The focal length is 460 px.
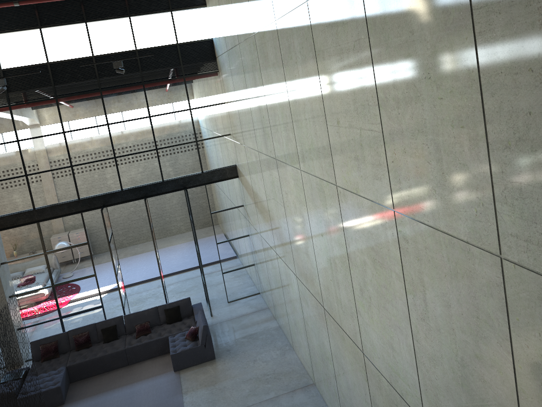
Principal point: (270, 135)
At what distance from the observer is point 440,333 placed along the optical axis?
4111 mm

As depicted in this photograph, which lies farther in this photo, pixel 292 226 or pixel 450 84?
pixel 292 226

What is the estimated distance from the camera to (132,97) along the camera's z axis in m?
12.2

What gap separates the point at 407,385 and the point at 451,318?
158 cm

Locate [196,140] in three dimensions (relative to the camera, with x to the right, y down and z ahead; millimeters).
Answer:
(-2032, 126, 12690)

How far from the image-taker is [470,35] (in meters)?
3.01

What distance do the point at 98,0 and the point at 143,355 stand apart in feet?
28.8

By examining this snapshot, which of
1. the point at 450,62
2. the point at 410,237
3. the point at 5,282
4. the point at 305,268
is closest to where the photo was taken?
the point at 450,62

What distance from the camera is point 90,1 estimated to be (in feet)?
38.6

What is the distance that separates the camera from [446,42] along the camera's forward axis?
3.25m

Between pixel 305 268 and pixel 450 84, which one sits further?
pixel 305 268

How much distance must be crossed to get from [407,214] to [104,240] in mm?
18087

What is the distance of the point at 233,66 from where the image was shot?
35.0ft

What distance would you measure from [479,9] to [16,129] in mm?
11528

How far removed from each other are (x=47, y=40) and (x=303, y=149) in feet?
26.5

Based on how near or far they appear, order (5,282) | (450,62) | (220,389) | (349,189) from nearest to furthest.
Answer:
1. (450,62)
2. (349,189)
3. (220,389)
4. (5,282)

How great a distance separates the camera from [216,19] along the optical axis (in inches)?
455

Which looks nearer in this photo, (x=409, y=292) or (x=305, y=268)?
(x=409, y=292)

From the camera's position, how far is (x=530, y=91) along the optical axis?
263 cm

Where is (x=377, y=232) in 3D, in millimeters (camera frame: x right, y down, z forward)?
(1133, 1033, 4959)

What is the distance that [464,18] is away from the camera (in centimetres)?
302

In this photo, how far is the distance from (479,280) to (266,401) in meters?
6.98

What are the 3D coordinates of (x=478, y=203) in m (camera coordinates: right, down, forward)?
(1.46, 0.48, 3.26)
